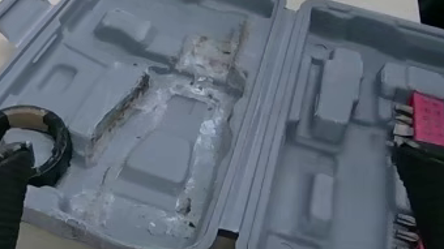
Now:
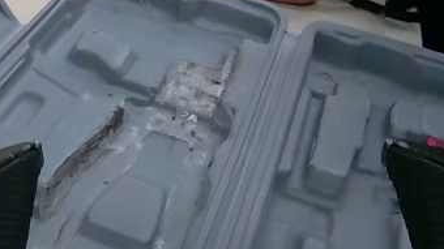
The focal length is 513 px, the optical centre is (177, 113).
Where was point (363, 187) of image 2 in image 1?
[361, 136]
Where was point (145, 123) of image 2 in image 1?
[168, 88]
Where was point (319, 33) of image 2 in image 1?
[314, 9]
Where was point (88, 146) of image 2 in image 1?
[122, 105]
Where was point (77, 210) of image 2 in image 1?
[116, 160]
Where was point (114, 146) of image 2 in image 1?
[142, 107]
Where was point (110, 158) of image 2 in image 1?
[140, 117]
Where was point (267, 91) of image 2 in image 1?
[272, 58]
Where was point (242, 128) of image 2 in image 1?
[255, 87]
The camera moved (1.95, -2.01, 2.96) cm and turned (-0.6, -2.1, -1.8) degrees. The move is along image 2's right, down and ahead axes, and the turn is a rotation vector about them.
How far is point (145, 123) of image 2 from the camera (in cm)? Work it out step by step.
In image 1: (168, 88)
Lens distortion: small
Without the rotation = (168, 88) rotated by (0.6, 2.1, 1.8) degrees = (188, 83)
Parallax in x = 188 - 145 = 43 px
Pixels from centre = 188 - 177 = 11 px
Depth = (focal length × move right - pixels from centre × move ahead) / parallax = (513 × 1.95 - 11 × 2.96) / 43 = (1000.35 - 32.56) / 43 = 967.79 / 43 = 22.5 cm
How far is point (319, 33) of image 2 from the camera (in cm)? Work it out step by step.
In image 1: (314, 9)
Lens distortion: small
Without the rotation = (314, 9) rotated by (0.6, 2.1, 1.8) degrees = (338, 7)
Parallax in y = 7 - 33 = -26 px
Pixels from centre = 7 - 113 = -106 px
Depth = (focal length × move down - pixels from centre × move ahead) / parallax = (513 × (-2.01) - (-106) × 2.96) / (-26) = (-1031.13 - (-313.76)) / (-26) = -717.37 / (-26) = 27.6 cm
